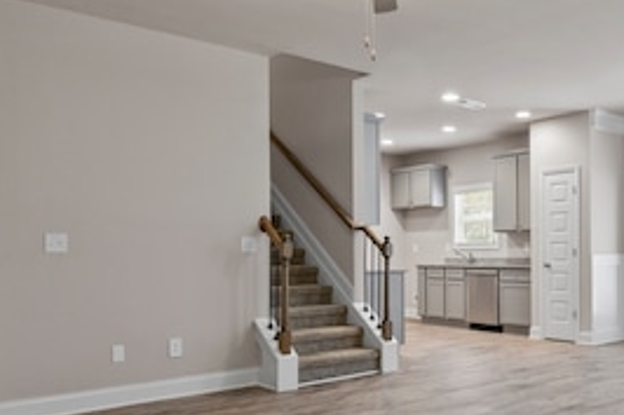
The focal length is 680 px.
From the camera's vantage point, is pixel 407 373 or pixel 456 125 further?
pixel 456 125

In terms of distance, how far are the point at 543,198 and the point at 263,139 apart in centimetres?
373

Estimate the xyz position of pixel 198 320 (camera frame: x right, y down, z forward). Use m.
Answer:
(-0.82, 0.89, 5.49)

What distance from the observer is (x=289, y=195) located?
733 cm

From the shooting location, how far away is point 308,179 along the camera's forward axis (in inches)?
275

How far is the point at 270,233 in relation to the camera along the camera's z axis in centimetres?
567

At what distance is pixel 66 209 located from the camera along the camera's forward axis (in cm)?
508

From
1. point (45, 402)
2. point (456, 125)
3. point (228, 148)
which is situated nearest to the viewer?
point (45, 402)

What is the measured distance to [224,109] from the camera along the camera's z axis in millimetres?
5737

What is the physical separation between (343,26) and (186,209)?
5.99 ft

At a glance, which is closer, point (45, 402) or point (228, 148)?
point (45, 402)

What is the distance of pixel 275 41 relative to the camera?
18.2 feet

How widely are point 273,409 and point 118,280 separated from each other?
1.45 metres

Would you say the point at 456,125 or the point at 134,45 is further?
the point at 456,125

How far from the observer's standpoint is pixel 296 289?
6483 mm

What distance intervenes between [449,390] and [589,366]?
5.44 feet

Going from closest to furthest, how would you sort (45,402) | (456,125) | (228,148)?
(45,402) → (228,148) → (456,125)

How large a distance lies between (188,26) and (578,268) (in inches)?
191

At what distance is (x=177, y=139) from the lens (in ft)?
18.1

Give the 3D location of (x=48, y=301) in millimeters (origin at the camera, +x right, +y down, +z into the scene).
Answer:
(-1674, 647, 4968)

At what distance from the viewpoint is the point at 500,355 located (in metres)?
6.69

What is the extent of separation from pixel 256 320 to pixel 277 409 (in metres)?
1.11

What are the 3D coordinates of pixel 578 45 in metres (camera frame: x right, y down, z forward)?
(2.10, -1.28, 5.11)
